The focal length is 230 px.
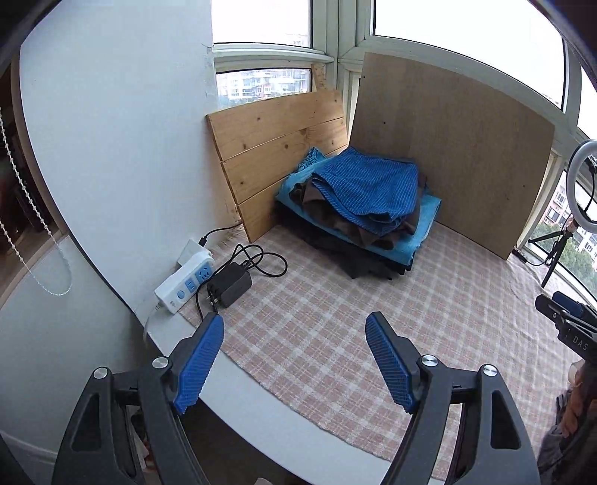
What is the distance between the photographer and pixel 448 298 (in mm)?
357

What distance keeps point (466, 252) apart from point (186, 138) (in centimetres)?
64.6

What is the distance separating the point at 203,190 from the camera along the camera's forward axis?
0.401 meters

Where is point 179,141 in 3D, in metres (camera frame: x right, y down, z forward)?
(-0.196, -0.185, 0.318)

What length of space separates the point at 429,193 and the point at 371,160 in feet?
0.581

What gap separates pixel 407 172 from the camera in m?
0.418

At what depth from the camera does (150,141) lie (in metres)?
0.276

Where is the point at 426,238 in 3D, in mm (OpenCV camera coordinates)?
(309, -31, 477)

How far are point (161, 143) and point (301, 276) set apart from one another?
33.1cm

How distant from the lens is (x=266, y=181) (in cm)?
44.3

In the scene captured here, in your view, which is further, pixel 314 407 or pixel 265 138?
pixel 265 138

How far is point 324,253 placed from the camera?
1.438 ft

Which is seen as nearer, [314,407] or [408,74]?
[314,407]

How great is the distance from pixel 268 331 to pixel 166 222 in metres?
0.261

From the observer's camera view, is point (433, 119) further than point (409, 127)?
No

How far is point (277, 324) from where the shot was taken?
1.088ft

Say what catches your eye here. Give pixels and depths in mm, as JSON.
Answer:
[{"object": "white power strip", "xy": [186, 284], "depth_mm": 347}, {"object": "black adapter", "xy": [229, 284], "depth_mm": 348}, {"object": "blue striped garment", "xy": [369, 187], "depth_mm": 414}, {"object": "plank panel", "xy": [275, 157], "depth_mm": 442}]

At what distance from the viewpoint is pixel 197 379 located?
0.075 m
